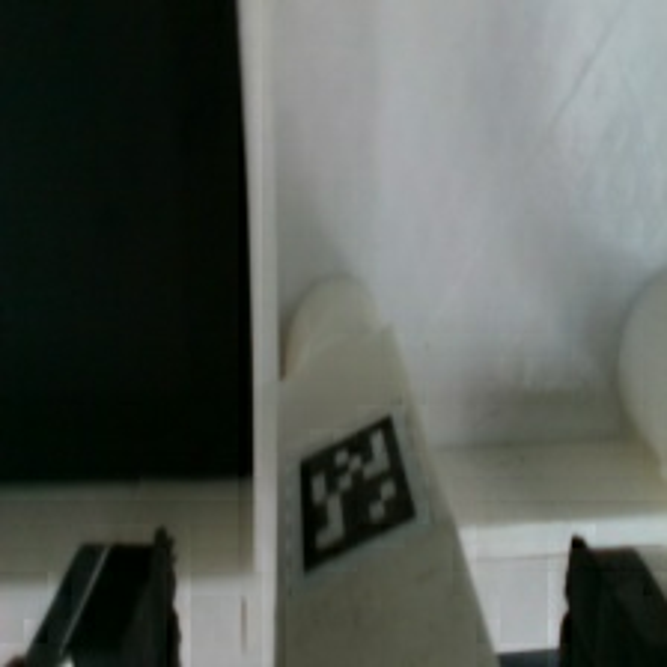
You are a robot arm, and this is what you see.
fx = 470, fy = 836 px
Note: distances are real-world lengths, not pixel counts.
Input: How much distance lies between the spot at pixel (403,355) and the spot at pixel (406,138), point to point?
Output: roughly 3.9 cm
Input: Distance of the spot at pixel (501,308) from the lens?
Output: roughly 15.4 cm
Input: How far off is the spot at pixel (501,308) from the spot at pixel (576,519)?
Output: roughly 4.3 cm
